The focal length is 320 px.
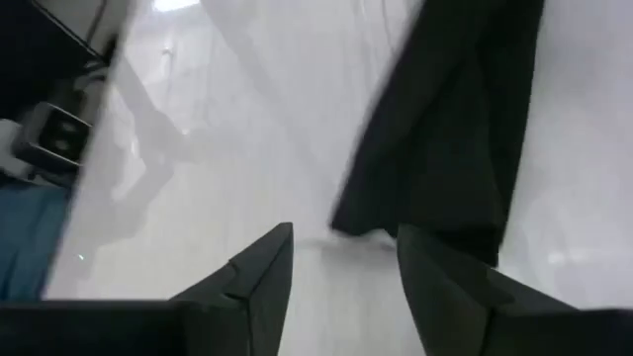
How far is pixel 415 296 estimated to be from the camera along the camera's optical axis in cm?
9.0

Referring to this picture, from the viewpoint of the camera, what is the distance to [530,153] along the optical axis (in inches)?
6.53

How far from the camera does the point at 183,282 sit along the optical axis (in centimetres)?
19.7

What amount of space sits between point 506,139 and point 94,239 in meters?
0.280

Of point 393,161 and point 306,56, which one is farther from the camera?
point 306,56

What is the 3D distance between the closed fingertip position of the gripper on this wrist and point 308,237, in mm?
77

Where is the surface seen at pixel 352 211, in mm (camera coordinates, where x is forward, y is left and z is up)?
(180, -21, -18)

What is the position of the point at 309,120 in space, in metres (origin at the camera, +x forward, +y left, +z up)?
(0.218, 0.004, 0.040)

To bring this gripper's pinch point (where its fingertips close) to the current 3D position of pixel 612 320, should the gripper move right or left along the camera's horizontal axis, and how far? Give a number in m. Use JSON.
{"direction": "right", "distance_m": 0.024}

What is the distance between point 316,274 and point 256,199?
0.206 feet

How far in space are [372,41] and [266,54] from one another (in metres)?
0.086

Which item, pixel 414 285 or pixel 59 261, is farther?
pixel 59 261

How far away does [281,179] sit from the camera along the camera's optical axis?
206 millimetres

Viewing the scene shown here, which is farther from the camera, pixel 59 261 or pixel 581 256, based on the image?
pixel 59 261

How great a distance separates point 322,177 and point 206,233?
0.274 feet

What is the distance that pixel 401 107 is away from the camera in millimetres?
197

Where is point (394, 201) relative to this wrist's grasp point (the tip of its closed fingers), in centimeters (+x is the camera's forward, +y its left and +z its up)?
(6.8, -3.3, 0.7)

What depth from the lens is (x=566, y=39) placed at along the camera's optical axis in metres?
0.186

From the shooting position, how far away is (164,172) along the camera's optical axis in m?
0.239

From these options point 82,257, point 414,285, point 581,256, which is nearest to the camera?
point 414,285

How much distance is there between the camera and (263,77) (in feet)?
0.818

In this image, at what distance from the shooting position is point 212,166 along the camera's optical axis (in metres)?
0.228

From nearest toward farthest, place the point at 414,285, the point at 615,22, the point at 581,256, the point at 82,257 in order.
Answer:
the point at 414,285 < the point at 581,256 < the point at 615,22 < the point at 82,257

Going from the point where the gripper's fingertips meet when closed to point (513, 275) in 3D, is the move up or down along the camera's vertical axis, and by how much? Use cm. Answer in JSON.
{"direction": "down", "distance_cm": 2.6}

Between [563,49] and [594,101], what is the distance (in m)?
0.038

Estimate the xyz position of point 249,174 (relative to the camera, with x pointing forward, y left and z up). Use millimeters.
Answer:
(215, 44, 3)

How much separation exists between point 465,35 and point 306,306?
19.0 cm
